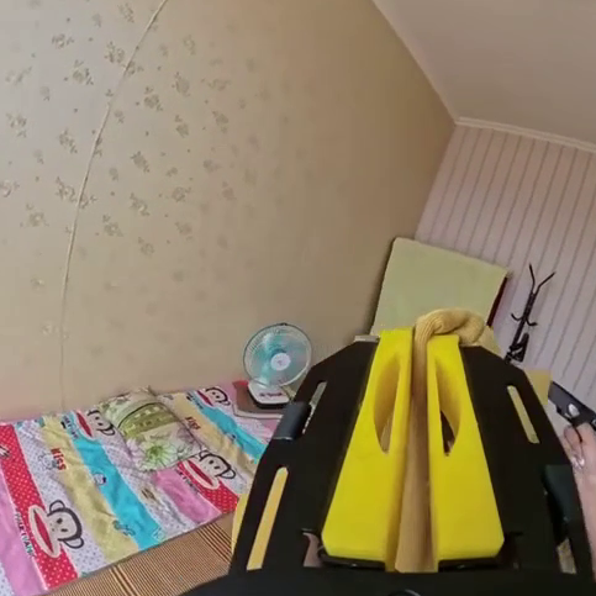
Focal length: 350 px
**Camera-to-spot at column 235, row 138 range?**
6.6 feet

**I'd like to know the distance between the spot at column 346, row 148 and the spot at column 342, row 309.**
4.8 feet

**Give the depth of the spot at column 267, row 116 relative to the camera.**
6.9 feet

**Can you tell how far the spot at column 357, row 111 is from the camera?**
8.7 feet

